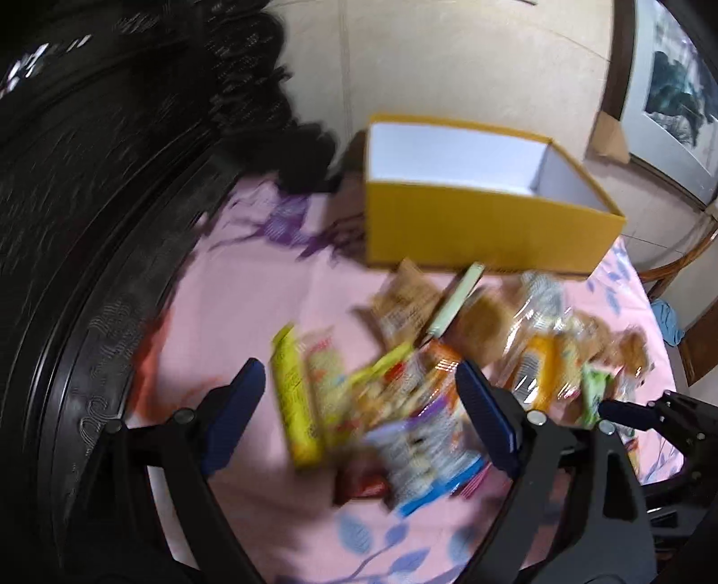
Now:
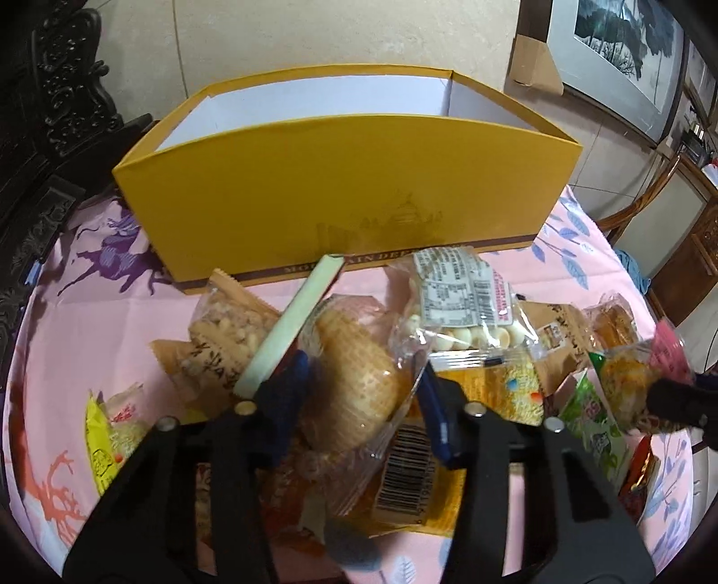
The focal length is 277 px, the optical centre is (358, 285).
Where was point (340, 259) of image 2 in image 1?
[481, 267]
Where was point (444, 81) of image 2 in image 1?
[544, 145]
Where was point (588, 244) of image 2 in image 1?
[627, 286]
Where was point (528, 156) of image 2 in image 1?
[592, 225]
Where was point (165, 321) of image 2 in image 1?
[352, 286]
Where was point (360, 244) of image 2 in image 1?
[492, 260]
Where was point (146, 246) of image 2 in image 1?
[321, 228]
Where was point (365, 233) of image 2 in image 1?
[498, 255]
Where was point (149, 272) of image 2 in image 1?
[331, 247]
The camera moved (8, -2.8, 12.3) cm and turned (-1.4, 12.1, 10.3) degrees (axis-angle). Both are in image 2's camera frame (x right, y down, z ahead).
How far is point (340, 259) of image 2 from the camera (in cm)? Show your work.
Same point in image 1: (481, 267)
Lens distortion: too large to triangulate
Depth by eye ≈ 18.3 cm
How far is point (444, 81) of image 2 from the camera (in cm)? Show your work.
Same point in image 1: (544, 145)
Lens distortion: too large to triangulate
Depth by eye ≈ 28.1 cm
